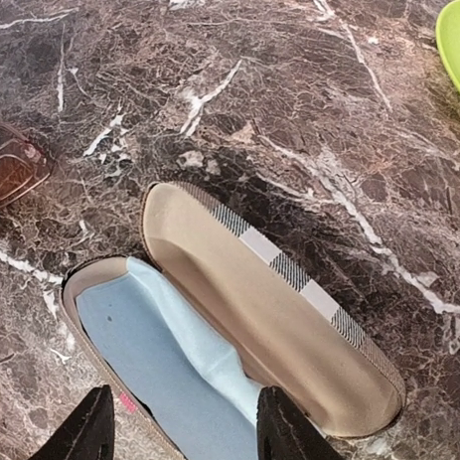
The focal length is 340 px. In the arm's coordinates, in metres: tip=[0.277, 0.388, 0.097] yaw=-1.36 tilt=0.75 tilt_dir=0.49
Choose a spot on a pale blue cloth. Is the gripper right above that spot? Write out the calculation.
Pale blue cloth: pixel (168, 355)
Going straight down, the gripper lands at: (219, 373)
Error right in the picture ≈ -0.027 m
Error up in the picture ≈ 0.008 m
Picture right, in the arm's axes = (cos(yaw), sin(yaw)) = (cos(-1.36), sin(-1.36)) = (0.209, -0.978)
Picture up, in the arm's axes = (-sin(yaw), cos(yaw)) = (0.978, 0.209)
Move = error right × picture right + error up × picture up = -0.027 × (0.209, -0.978) + 0.008 × (0.978, 0.209) = (0.002, 0.028) m
Goal = tip + move = (0.277, 0.388) + (0.002, 0.028) = (0.279, 0.416) m
Distance to move = √(0.002² + 0.028²) = 0.028 m
Lined up (within 0.02 m)? 0.028 ≥ 0.02, so no
